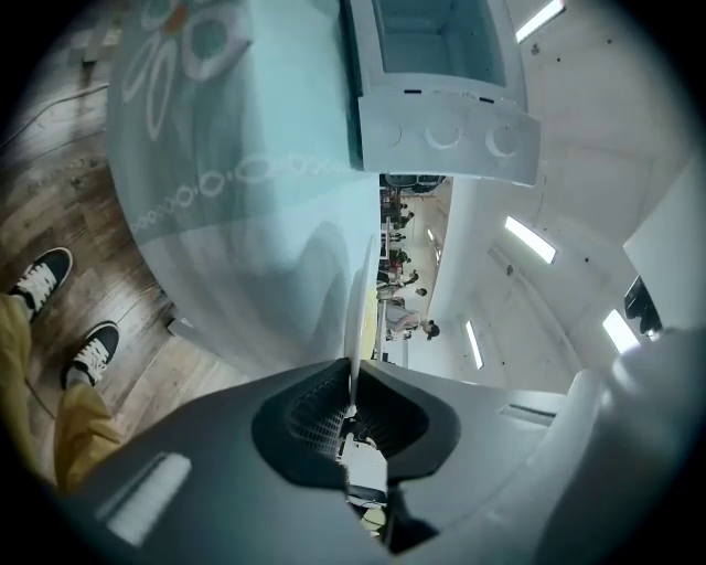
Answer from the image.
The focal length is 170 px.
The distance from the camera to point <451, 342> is 15.4 feet.
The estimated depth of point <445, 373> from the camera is 13.3 feet.
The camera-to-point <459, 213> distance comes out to 10.8 feet.
